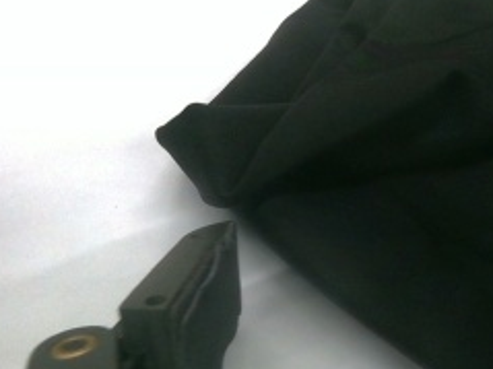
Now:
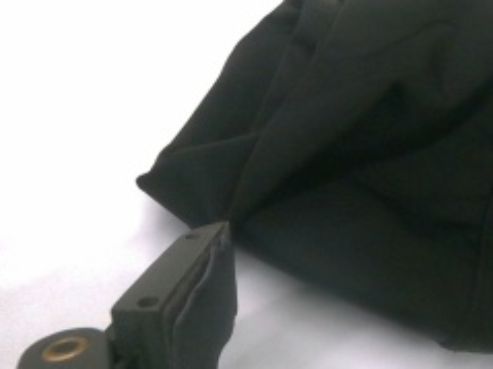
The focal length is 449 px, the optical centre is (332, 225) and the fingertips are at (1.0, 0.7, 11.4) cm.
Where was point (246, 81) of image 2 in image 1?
[287, 60]
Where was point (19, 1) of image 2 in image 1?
out of view
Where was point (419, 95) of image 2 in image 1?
[477, 99]
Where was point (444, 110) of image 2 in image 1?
out of view
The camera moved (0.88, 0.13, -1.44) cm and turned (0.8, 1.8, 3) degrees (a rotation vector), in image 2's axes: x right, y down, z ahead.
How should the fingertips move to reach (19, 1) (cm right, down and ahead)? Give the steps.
In image 1: out of view, so can't triangulate
Depth by eye ≈ 18.5 cm
Right of the camera ≈ -13.0 cm
Down from the camera ≈ -9.4 cm
Offset = (right, down, depth) - fingertips = (-13.0, -9.4, 18.5) - (1.0, 0.7, 11.4) = (-14.0, -10.1, 7.1) cm
If I closed now, would that point be between the fingertips? no
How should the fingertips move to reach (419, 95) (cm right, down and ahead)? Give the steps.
In image 1: (477, 99)
Lens distortion: small
Corrected for the turn = (477, 99) rotated by (-0.8, -1.8, -3) degrees = (455, 100)
Shift in x = 455 - 419 = 36 px
Pixels from centre = 455 - 332 = 123 px
Depth = (focal length × move right - pixels from centre × move ahead) / shift = (449 × 0.88 - 123 × (-1.44)) / 36 = (395.12 - (-177.12)) / 36 = 572.24 / 36 = 15.9 cm
Right of the camera = (x - centre x) × depth / focal length = (419 - 332) × 15.9 / 449 = 3.1 cm
Down from the camera = (y - centre y) × depth / focal length = (95 - 225) × 15.9 / 449 = -4.6 cm
Offset = (right, down, depth) - fingertips = (3.1, -4.6, 15.9) - (1.0, 0.7, 11.4) = (2.1, -5.3, 4.5) cm
If I closed now, would that point be between the fingertips? no
